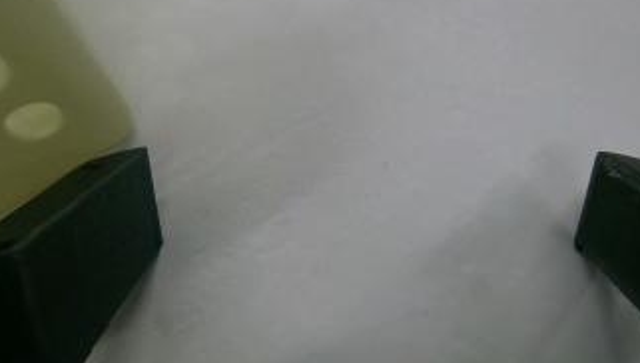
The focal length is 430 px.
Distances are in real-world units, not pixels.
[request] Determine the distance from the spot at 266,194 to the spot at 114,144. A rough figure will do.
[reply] approx. 38 millimetres
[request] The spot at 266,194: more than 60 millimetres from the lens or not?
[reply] yes
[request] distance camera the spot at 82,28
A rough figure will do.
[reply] approx. 122 millimetres
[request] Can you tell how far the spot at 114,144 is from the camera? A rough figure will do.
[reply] approx. 104 millimetres
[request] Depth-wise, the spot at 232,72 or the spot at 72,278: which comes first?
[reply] the spot at 72,278
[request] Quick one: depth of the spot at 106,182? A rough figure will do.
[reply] approx. 73 millimetres
